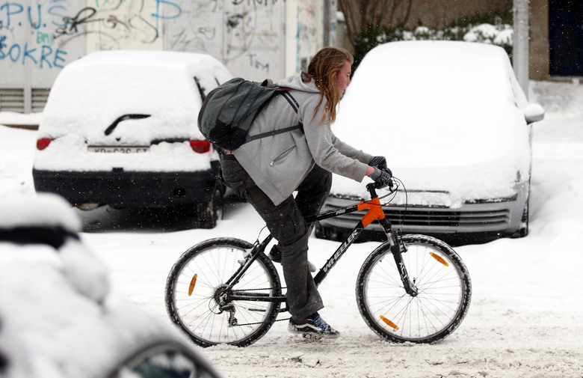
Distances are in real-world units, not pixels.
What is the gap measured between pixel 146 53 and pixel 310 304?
27.7ft

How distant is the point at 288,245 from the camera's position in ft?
31.2

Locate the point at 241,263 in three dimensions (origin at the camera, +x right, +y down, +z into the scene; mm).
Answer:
(-274, 405, 9828)

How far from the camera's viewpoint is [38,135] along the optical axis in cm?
1619

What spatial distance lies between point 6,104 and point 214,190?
16.8 metres

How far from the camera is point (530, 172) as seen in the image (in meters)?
16.2

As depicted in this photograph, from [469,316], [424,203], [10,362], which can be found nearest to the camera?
[10,362]

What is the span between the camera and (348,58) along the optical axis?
30.2 ft

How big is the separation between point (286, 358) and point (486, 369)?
106 cm

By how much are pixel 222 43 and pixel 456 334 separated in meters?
23.5

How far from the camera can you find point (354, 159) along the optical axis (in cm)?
923

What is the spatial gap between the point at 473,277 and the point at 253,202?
4.03m

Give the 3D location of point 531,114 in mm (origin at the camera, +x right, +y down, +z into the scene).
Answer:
(2127, -662, 16047)

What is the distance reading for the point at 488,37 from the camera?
3944 cm

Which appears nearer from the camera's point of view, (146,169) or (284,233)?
(284,233)

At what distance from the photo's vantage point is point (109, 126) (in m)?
16.0

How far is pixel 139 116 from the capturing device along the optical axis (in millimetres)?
16062

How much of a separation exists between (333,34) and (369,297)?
2441cm

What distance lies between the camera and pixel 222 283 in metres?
9.84

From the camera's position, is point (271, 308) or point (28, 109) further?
point (28, 109)

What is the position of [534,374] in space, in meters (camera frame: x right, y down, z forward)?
(1.20, 0.91, 8.91)

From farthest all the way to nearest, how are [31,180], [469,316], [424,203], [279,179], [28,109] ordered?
1. [28,109]
2. [31,180]
3. [424,203]
4. [469,316]
5. [279,179]

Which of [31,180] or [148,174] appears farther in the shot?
[31,180]
